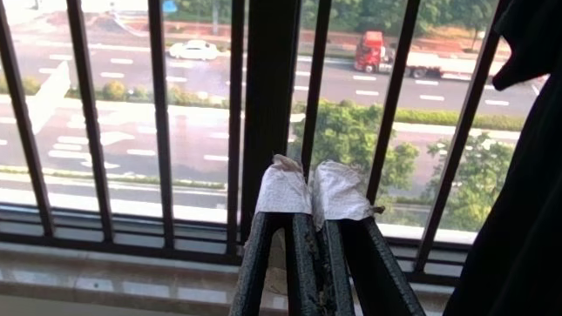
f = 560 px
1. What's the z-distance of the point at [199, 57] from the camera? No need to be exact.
About 0.96 m.
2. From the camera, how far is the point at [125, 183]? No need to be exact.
I'd estimate 1.14 m.
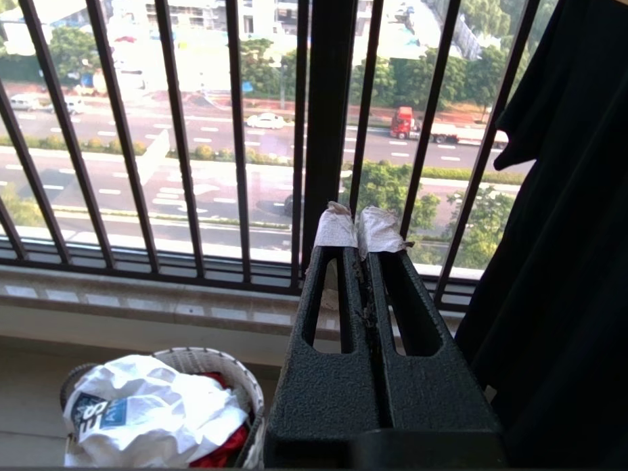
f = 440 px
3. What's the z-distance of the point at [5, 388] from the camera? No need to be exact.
About 1.27 m.
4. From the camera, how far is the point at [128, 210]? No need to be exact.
I'd estimate 1.14 m.
